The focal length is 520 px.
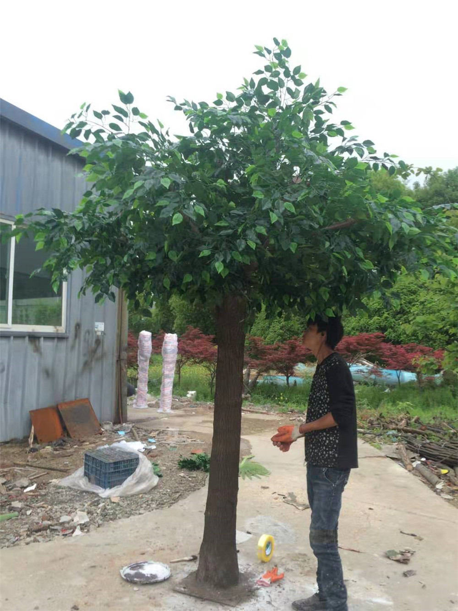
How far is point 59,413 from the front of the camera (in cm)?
740

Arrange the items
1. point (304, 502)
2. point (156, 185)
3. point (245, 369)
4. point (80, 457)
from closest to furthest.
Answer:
point (156, 185) < point (304, 502) < point (80, 457) < point (245, 369)

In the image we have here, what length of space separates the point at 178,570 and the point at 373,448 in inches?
194

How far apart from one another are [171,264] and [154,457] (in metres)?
4.36

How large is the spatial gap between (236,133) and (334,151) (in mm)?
561

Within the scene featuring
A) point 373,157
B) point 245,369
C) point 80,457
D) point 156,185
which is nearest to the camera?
point 156,185

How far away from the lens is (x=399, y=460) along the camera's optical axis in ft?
24.2

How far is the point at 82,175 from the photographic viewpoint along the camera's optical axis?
115 inches

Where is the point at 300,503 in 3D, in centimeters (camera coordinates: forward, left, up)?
(529, -72, -199)

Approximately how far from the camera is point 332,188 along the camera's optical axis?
2.62m

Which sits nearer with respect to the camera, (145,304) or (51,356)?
(145,304)

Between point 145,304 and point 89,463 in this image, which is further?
point 89,463

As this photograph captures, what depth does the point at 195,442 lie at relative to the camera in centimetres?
768

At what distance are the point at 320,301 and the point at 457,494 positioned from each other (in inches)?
165

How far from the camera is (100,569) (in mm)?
3641

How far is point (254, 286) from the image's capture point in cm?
335

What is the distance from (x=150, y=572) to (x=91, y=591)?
0.40 metres

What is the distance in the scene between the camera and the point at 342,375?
3.12m

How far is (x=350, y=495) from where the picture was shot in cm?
566

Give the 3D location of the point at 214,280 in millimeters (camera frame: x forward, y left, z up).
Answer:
(2959, 81, 142)

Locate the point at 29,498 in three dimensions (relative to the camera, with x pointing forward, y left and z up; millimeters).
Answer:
(5016, 1908, -1849)

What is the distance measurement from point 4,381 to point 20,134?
3.20 meters

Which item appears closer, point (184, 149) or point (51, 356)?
point (184, 149)
